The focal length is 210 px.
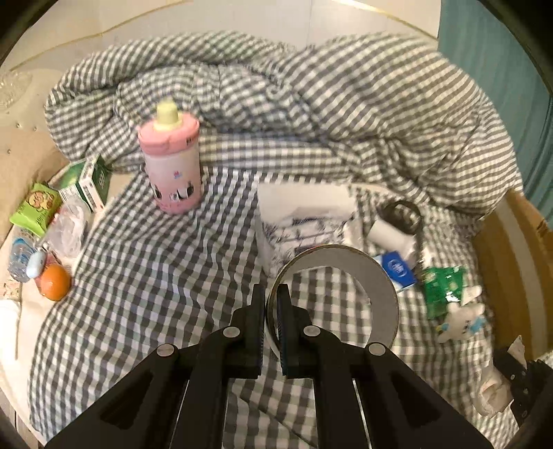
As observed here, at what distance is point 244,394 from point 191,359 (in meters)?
0.13

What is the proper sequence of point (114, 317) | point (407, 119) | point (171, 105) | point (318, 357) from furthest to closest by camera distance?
point (407, 119) > point (171, 105) > point (114, 317) > point (318, 357)

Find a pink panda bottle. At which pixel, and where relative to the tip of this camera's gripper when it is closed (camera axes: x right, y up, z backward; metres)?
(173,166), offset (-0.121, 0.124, -0.112)

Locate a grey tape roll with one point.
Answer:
(377, 273)

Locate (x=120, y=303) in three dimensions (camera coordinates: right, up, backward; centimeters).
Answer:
(-17.2, -7.8, -19.6)

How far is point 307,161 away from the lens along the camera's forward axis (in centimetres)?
34.2

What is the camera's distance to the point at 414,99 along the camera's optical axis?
22.9 centimetres

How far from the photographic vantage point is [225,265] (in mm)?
238

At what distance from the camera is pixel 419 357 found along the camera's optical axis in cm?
16.8

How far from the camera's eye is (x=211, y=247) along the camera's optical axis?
0.838ft

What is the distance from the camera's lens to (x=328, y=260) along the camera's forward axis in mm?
149

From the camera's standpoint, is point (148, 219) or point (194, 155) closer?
point (194, 155)

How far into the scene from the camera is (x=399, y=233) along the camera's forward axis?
250mm

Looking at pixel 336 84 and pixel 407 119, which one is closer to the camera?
pixel 336 84

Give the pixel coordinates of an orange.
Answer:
(55, 282)

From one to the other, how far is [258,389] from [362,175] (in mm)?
372

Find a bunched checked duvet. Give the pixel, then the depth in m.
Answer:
(328, 104), 0.260 m

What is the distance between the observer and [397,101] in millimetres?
244

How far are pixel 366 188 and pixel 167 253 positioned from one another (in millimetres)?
347

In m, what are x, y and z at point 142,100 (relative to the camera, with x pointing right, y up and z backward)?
(-0.239, 0.259, -0.292)
